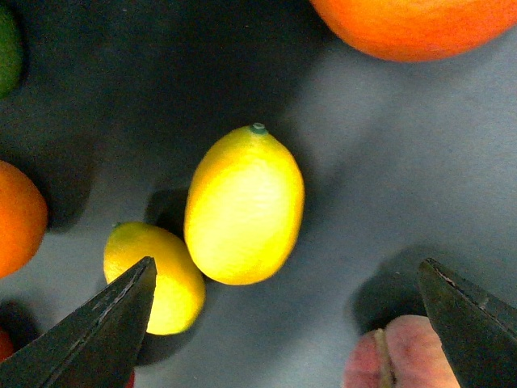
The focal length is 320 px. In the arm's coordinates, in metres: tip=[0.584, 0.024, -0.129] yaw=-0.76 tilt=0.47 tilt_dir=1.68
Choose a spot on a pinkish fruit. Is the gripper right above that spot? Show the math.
Pinkish fruit: at (397, 356)
Spot straight below the gripper: (332, 201)
Offset right in the image ≈ 0.043 m
Offset up in the image ≈ -0.071 m
Image right, in the arm's axes = (cos(yaw), sin(yaw)) = (cos(-0.76), sin(-0.76)) = (0.725, -0.689)
Image up, in the arm's axes = (-sin(yaw), cos(yaw)) = (0.689, 0.725)
Move = offset right × image right + offset up × image up = 0.043 × (0.725, -0.689) + (-0.071) × (0.689, 0.725) = (-0.018, -0.081) m
New position = tip + move = (0.584, 0.024) + (-0.018, -0.081) = (0.566, -0.057) m
Length of the move = √((-0.018)² + (-0.081)²) = 0.083 m
Lined up (within 0.02 m)? 0.083 ≥ 0.02, so no
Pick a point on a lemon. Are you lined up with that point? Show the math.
Lemon: at (242, 205)
Spot straight below the gripper: (332, 201)
Offset right in the image ≈ -0.032 m
Offset up in the image ≈ 0.008 m
Image right, in the arm's axes = (cos(yaw), sin(yaw)) = (cos(-0.76), sin(-0.76)) = (0.725, -0.689)
Image up, in the arm's axes = (-sin(yaw), cos(yaw)) = (0.689, 0.725)
Move = offset right × image right + offset up × image up = -0.032 × (0.725, -0.689) + 0.008 × (0.689, 0.725) = (-0.018, 0.028) m
New position = tip + move = (0.584, 0.024) + (-0.018, 0.028) = (0.566, 0.052) m
Length of the move = √((-0.018)² + 0.028²) = 0.033 m
Lined up (within 0.02 m)? 0.033 ≥ 0.02, so no
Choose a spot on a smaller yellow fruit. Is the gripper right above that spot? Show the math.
Smaller yellow fruit: at (177, 293)
Spot straight below the gripper: (332, 201)
Offset right in the image ≈ -0.083 m
Offset up in the image ≈ -0.057 m
Image right, in the arm's axes = (cos(yaw), sin(yaw)) = (cos(-0.76), sin(-0.76)) = (0.725, -0.689)
Image up, in the arm's axes = (-sin(yaw), cos(yaw)) = (0.689, 0.725)
Move = offset right × image right + offset up × image up = -0.083 × (0.725, -0.689) + (-0.057) × (0.689, 0.725) = (-0.099, 0.016) m
New position = tip + move = (0.584, 0.024) + (-0.099, 0.016) = (0.485, 0.040) m
Length of the move = √((-0.099)² + 0.016²) = 0.100 m
Lined up (within 0.02 m)? 0.100 ≥ 0.02, so no
